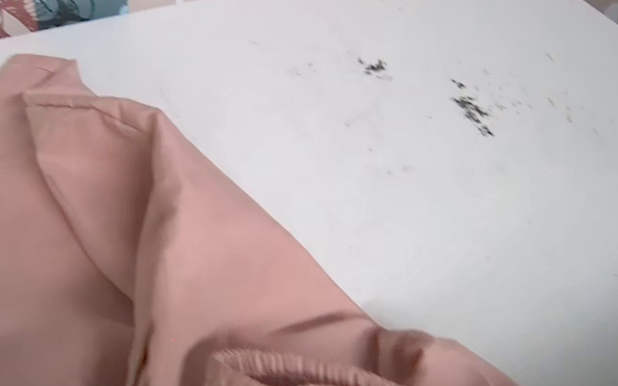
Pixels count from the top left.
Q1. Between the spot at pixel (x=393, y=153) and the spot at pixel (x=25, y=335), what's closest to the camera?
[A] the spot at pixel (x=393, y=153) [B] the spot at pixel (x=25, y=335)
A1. B

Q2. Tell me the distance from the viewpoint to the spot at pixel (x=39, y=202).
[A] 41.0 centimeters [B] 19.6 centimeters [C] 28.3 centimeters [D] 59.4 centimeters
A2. C

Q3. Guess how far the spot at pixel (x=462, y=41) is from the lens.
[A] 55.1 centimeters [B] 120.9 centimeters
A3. A

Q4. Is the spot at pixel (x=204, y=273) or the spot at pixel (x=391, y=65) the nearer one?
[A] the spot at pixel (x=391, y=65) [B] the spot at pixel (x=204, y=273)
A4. B

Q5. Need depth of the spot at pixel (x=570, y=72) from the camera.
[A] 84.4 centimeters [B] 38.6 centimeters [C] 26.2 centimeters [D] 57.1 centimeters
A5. D

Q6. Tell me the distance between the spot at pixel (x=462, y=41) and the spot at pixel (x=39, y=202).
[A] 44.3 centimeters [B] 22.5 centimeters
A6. A

